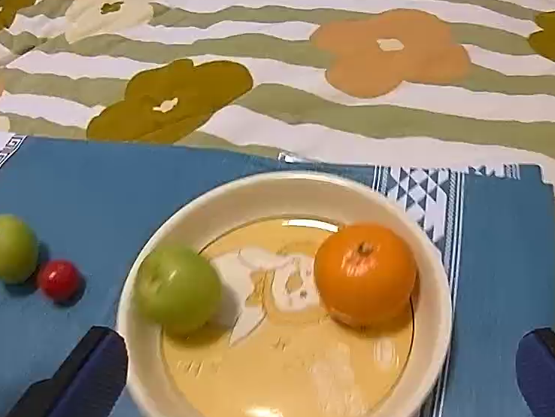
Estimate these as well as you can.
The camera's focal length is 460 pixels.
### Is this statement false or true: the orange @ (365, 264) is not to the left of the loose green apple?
True

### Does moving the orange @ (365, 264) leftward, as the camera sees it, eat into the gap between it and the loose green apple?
Yes

